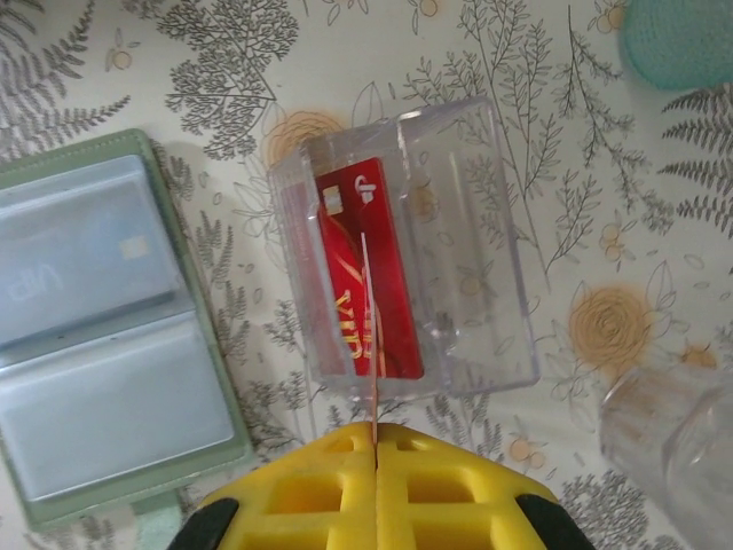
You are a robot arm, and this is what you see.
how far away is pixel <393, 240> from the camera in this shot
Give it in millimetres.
165 millimetres
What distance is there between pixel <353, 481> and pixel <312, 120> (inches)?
6.8 inches
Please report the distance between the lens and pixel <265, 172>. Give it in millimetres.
205 millimetres
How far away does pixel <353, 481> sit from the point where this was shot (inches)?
2.7 inches
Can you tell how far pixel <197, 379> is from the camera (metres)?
0.200 metres
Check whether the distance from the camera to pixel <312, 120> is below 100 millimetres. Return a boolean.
false
